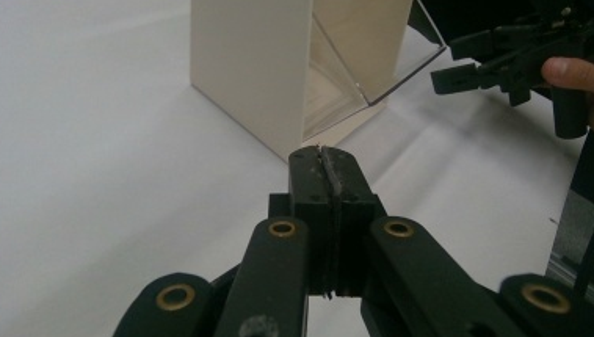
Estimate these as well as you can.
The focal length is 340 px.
[INFO] pixel <265, 71> camera depth (cm): 22.2
[INFO] pixel of the box: <254, 60>
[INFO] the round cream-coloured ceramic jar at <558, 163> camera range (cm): Not in view
